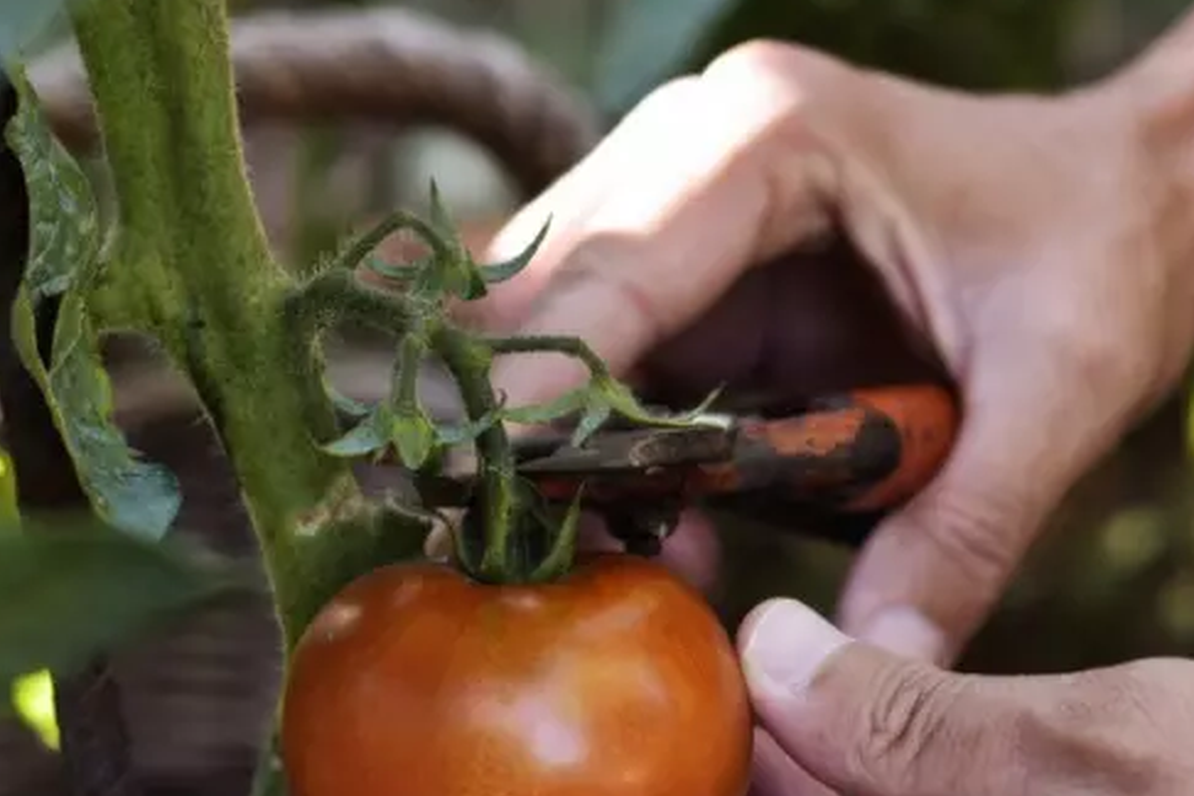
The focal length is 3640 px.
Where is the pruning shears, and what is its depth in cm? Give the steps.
Position in the image: (743, 465)
Opposite edges: (423, 495), (954, 440)
Apparent span = √((954 − 423)² + (495 − 440)²) = 534 px
Physical span ≈ 8.8 cm
Depth = focal length × physical span ÷ apparent span = 3640 × 8.8 ÷ 534 = 60.0 cm
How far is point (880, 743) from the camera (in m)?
0.572
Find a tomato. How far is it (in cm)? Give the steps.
Position in the image: (522, 733)
Opposite edges: (286, 718), (748, 748)
Apparent span = √((748 − 286)² + (748 − 718)²) = 463 px
Physical span ≈ 6.9 cm
Depth = focal length × physical span ÷ apparent span = 3640 × 6.9 ÷ 463 = 54.2 cm
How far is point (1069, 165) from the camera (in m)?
0.708
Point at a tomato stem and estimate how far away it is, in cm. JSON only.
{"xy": [259, 426], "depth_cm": 54.9}
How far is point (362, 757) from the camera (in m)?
0.539
